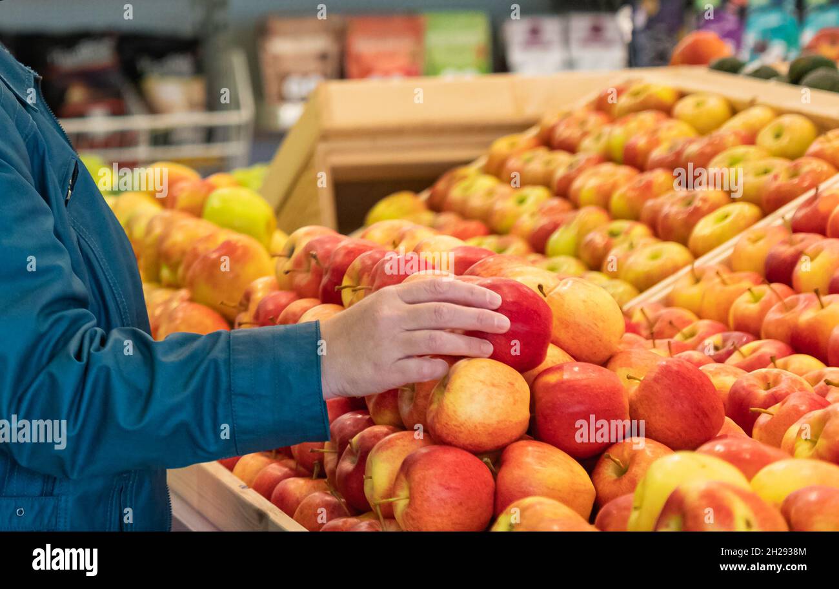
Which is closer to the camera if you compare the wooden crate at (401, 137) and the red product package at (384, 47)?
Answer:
The wooden crate is closest.
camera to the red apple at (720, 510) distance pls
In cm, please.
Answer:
I'd say 100.2 cm.
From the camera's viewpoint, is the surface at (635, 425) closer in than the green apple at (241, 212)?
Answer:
yep
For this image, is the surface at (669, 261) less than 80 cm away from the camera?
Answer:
nope
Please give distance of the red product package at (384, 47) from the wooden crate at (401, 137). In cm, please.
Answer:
That's roughly 85.9 cm.
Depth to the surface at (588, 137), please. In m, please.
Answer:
Estimated at 1.863 m.
